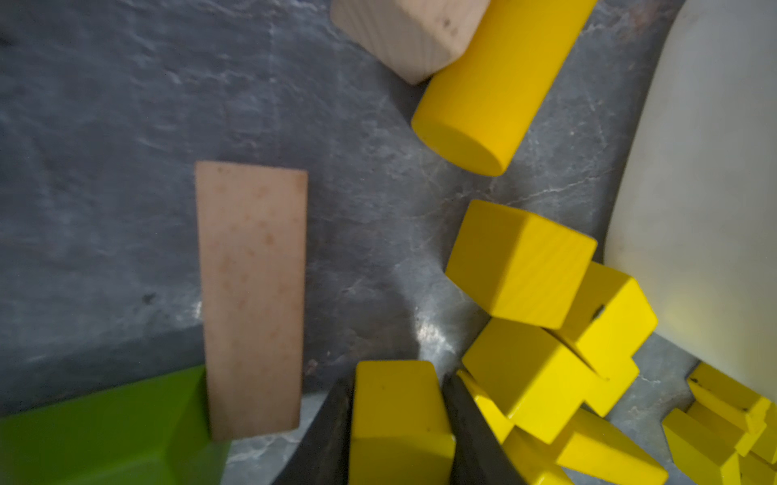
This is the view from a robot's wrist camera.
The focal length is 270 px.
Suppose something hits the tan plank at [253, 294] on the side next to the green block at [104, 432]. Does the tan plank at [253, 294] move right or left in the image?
right

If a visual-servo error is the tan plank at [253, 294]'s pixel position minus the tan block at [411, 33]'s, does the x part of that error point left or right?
left

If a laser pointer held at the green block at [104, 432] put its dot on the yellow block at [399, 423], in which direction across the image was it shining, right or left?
right

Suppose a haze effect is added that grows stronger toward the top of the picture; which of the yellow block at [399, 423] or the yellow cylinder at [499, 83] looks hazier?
the yellow cylinder

